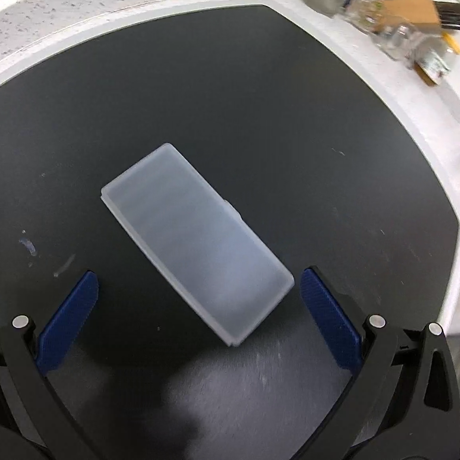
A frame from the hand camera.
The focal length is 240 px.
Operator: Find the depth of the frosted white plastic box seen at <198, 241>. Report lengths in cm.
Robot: Roughly 12 centimeters from the viewpoint.
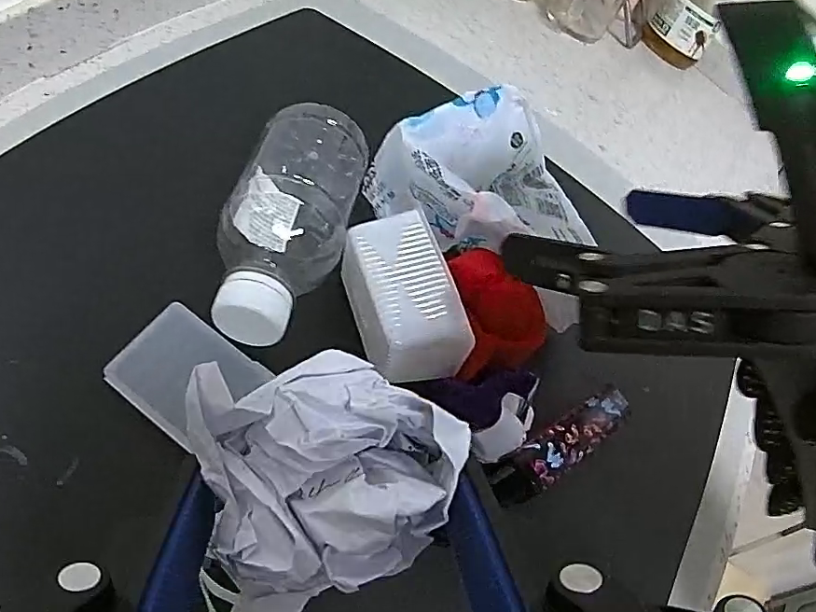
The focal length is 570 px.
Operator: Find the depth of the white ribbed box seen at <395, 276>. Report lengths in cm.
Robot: Roughly 25 centimeters from the viewpoint.
